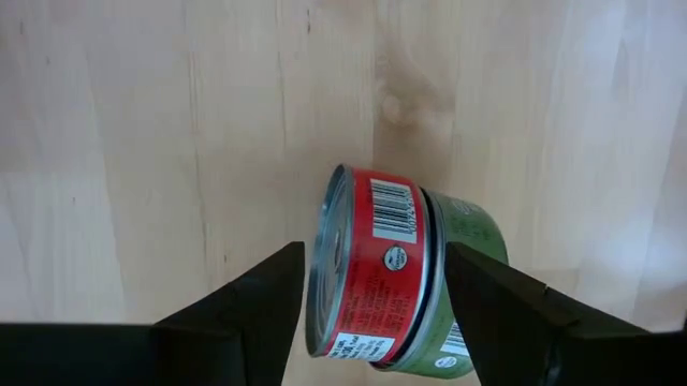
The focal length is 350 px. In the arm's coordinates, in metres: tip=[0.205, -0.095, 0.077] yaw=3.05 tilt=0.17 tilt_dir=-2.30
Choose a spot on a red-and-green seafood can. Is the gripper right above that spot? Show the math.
Red-and-green seafood can: pixel (392, 272)
Going straight down, the gripper lands at: (375, 251)
Offset right in the image: about 0.006 m
Offset up in the image: about -0.009 m
Image right, in the arm's axes = (cos(yaw), sin(yaw)) = (cos(3.05), sin(3.05)) = (-0.996, 0.091)
Image up, in the arm's axes = (-sin(yaw), cos(yaw)) = (-0.091, -0.996)
Move = offset right * image right + offset up * image up = 0.006 * (-0.996, 0.091) + (-0.009) * (-0.091, -0.996) = (-0.005, 0.010) m
Goal = tip + move = (0.205, -0.095) + (-0.005, 0.010) = (0.200, -0.085) m
Distance to move = sqrt((-0.005)^2 + 0.010^2) = 0.011 m
Lined up (within 0.02 m)? 0.011 < 0.02, so yes
